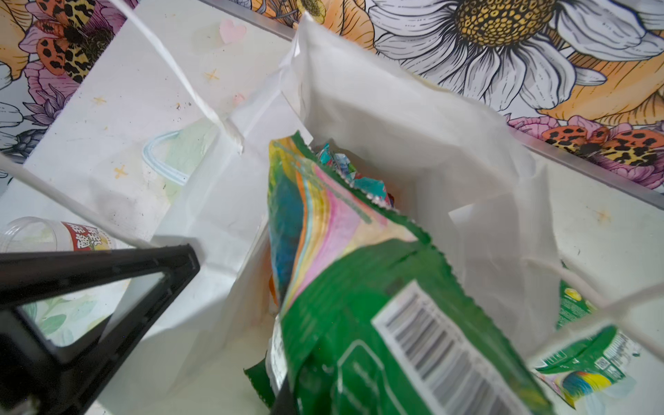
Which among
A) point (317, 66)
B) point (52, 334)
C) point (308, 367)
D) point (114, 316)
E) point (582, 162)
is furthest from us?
point (582, 162)

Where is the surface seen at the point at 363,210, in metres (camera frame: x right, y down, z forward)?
(0.013, -0.003, 0.079)

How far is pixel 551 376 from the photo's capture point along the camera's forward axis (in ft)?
1.021

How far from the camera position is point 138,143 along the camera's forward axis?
393 mm

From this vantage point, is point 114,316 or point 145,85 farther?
point 145,85

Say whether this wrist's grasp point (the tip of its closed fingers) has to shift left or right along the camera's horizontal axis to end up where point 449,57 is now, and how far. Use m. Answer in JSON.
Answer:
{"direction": "right", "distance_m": 0.197}

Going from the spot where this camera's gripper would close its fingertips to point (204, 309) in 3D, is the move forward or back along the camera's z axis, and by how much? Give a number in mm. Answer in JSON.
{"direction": "forward", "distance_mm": 41}

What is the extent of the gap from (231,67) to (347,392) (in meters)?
0.500

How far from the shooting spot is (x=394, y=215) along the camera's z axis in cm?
8.0

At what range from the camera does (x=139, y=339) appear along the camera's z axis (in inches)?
4.01

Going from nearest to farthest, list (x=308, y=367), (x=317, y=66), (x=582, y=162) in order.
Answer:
(x=308, y=367)
(x=317, y=66)
(x=582, y=162)

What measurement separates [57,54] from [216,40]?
27.7 centimetres

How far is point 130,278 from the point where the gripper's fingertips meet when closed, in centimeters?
8.8

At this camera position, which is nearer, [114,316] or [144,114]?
[114,316]

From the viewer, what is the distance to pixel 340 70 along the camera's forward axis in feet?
0.435

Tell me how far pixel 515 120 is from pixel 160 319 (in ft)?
1.820

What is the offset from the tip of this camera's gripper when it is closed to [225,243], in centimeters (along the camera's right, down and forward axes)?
(-5.7, -3.8, 4.2)

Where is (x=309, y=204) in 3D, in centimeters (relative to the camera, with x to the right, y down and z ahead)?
(-0.5, -0.5, 8.0)

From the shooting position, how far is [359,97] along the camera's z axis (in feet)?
0.469

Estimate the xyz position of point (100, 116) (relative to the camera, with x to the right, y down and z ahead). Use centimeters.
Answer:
(-38.8, -16.8, 40.1)

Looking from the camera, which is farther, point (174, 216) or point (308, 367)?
point (174, 216)

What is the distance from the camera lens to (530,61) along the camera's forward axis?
0.323m

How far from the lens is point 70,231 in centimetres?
30.2

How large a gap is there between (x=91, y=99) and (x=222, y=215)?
488 millimetres

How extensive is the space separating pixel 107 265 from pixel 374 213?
106 mm

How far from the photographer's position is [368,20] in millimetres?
376

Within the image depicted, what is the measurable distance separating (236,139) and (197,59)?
0.426 metres
